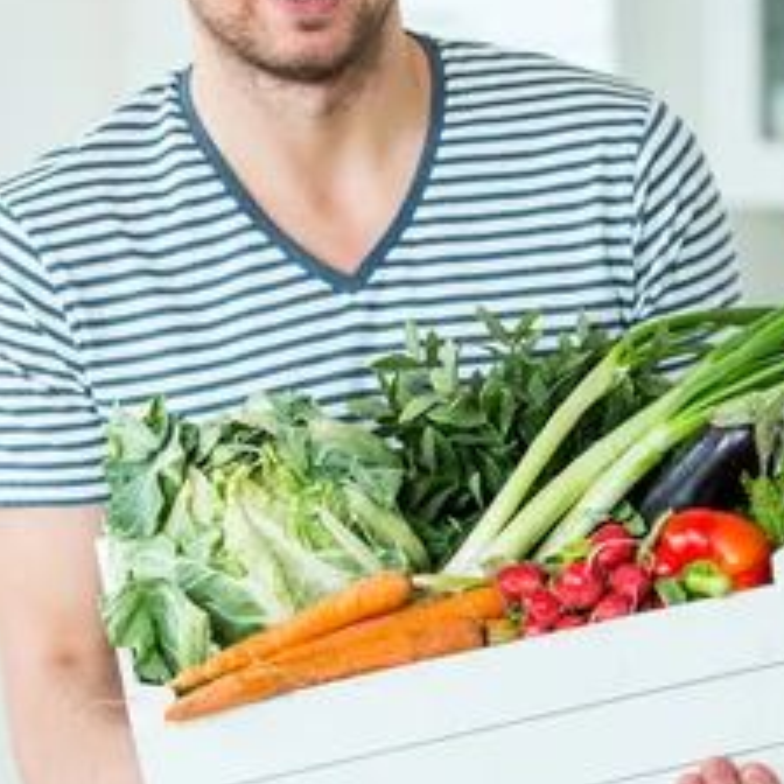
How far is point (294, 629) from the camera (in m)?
1.56
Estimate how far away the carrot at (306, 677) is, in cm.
154.4
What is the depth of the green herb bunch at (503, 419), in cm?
170.1
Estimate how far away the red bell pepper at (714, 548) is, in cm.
157.9
